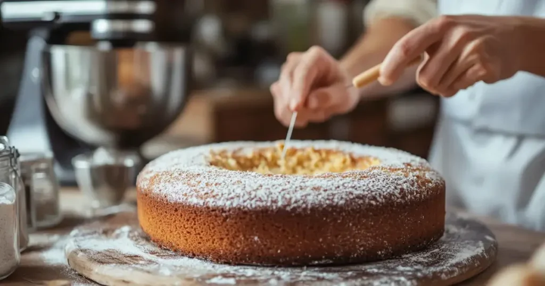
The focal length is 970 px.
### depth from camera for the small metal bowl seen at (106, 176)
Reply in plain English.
Roughly 111.6 cm from the viewpoint.

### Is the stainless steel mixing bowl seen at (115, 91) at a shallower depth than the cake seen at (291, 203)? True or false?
False

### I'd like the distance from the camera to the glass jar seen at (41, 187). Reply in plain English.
The camera is 106.0 cm from the glass jar seen at (41, 187).

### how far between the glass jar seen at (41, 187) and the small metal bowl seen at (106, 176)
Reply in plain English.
About 8.3 cm.

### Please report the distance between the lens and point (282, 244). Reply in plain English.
The camera is 88.6 cm from point (282, 244).

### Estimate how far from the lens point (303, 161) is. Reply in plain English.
Roughly 107.0 cm.

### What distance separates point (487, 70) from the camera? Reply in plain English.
The camera is 96.8 cm from point (487, 70).

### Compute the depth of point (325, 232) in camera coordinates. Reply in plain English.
Somewhere near 88.4 cm.

